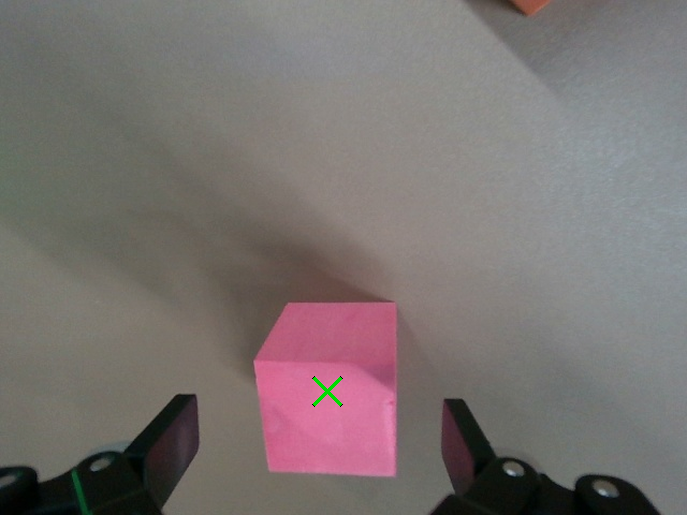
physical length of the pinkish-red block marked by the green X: 8.0 centimeters.
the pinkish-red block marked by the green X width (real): 5.6 centimeters.
